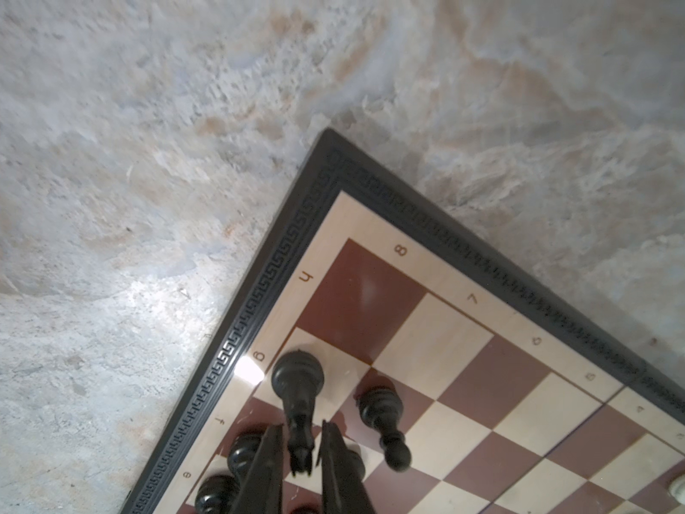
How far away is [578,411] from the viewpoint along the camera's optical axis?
0.420 feet

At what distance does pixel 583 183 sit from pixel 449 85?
0.196 ft

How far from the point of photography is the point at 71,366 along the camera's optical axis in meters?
0.098

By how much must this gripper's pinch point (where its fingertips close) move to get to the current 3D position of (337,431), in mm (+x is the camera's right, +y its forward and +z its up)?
(13, -4, 7)

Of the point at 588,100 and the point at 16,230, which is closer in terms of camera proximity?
the point at 16,230

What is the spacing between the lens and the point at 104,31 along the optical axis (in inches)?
2.90

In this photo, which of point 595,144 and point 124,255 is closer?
point 124,255

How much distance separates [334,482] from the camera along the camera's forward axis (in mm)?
65

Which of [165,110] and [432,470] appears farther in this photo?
[432,470]

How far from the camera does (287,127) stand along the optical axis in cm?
9.0

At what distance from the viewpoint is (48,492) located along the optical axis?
4.45 inches

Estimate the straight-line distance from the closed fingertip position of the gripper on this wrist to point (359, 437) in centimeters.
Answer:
3.3

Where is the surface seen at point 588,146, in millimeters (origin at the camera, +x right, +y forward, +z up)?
(80, 112, 34)

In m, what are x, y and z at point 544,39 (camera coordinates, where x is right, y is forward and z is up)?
(0.057, 0.099, 0.059)

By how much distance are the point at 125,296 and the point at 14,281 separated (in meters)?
0.037

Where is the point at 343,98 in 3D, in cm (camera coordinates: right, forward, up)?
(-0.1, 9.1, 4.4)

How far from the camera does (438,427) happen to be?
119 millimetres

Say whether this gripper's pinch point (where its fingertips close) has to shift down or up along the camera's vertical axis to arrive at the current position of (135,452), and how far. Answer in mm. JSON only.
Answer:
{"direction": "down", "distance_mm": 27}

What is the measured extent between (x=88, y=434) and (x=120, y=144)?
0.117 meters

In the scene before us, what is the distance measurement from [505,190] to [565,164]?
0.80 inches

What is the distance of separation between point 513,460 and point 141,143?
18.4 centimetres

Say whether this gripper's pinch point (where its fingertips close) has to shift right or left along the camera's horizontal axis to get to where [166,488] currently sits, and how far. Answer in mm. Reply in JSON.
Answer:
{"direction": "left", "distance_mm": 58}

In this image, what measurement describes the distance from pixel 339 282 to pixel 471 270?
0.140 ft

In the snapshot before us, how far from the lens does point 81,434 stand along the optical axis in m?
0.107

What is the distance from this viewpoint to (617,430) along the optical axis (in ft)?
0.445
